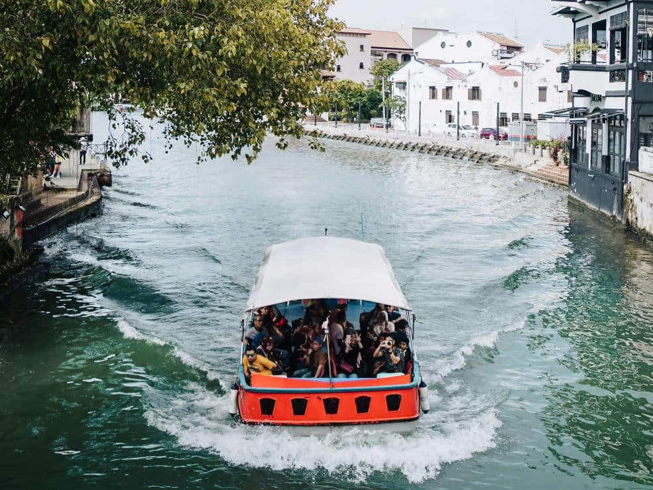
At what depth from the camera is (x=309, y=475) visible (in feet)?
42.9

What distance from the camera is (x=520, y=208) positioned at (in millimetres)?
41398

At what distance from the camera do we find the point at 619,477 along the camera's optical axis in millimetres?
13193

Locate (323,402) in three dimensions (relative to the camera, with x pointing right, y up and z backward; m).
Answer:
(-0.04, -2.48, -13.66)

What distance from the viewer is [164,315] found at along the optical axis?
73.0 ft

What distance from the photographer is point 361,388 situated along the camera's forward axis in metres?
13.5

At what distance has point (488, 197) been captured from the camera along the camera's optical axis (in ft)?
150

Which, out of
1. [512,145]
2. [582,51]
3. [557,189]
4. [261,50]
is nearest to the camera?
[261,50]

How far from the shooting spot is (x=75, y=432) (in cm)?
1478

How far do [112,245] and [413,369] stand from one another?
1942 cm

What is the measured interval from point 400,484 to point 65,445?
5528mm

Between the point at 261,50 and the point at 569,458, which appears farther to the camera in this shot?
the point at 261,50

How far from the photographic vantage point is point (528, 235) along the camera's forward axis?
1341 inches

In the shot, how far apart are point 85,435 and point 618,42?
29.2 meters

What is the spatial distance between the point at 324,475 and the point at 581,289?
14.2 metres

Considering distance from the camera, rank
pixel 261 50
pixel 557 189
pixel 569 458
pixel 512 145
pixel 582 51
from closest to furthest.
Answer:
pixel 569 458 < pixel 261 50 < pixel 582 51 < pixel 557 189 < pixel 512 145

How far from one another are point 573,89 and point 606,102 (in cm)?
157

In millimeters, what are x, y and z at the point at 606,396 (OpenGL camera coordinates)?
(5302, -2878, -16423)

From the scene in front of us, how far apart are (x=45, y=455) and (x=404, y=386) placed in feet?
19.0

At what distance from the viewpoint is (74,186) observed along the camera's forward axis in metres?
39.7

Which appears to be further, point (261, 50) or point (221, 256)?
point (221, 256)

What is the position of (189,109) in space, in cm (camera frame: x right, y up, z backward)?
(-293, 292, -1875)
